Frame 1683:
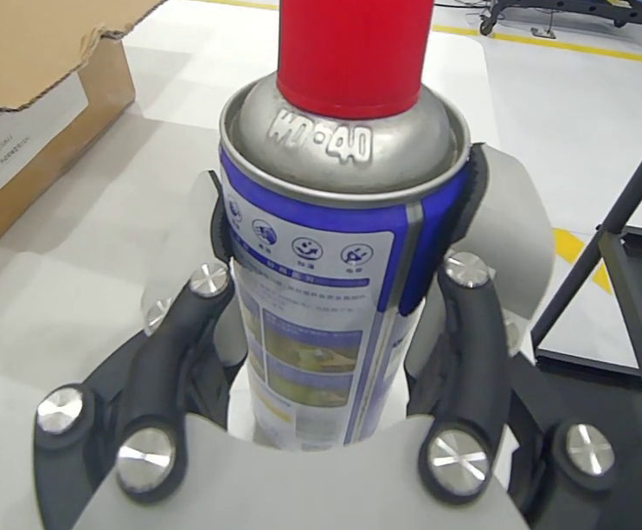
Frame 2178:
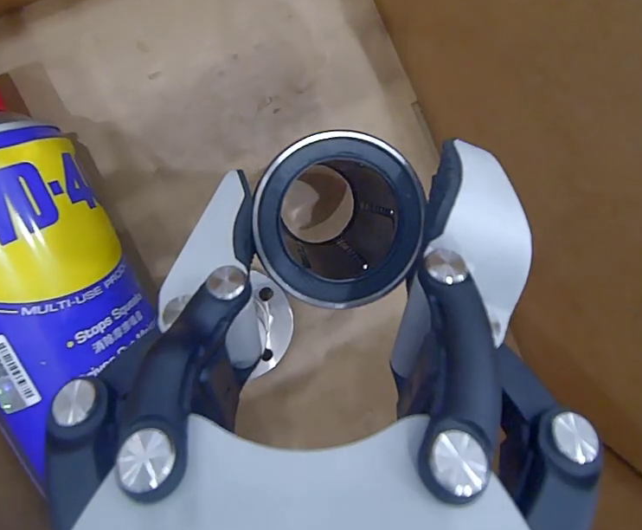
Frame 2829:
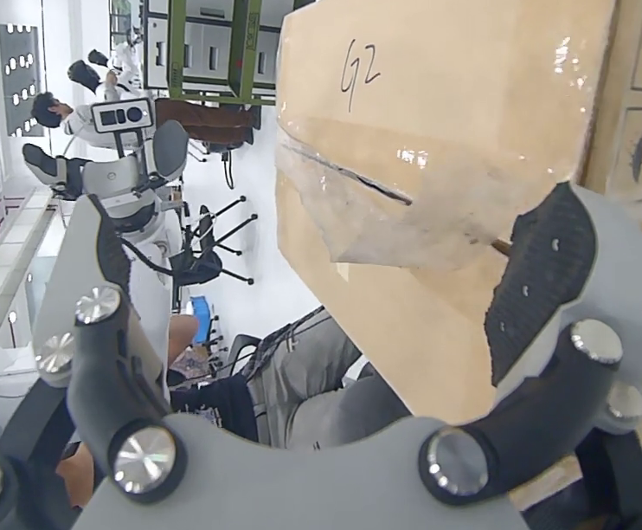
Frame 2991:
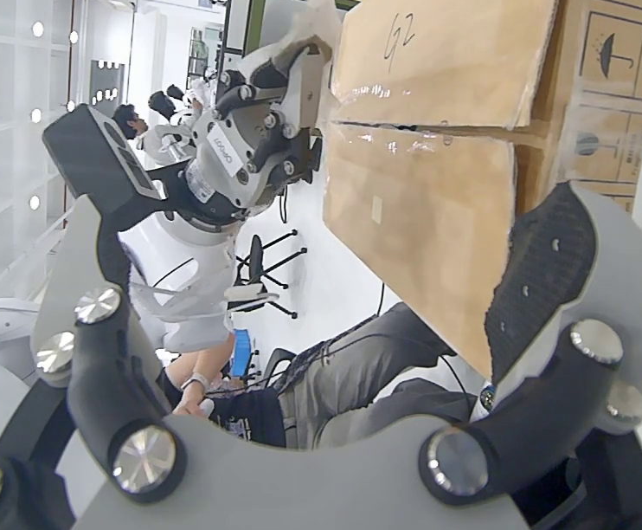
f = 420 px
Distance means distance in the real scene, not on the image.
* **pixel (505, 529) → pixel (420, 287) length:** 23 centimeters.
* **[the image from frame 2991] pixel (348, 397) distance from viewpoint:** 117 centimeters.
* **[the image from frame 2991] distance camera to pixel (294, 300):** 378 centimeters.
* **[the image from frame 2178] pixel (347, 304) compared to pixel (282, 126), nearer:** Pixel (347, 304).
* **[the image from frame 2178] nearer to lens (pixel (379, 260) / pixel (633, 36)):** Pixel (633, 36).
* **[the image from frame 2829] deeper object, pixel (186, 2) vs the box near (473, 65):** Pixel (186, 2).
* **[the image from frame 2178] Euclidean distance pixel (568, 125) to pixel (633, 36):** 4 centimeters.
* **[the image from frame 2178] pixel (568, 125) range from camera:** 11 centimeters.
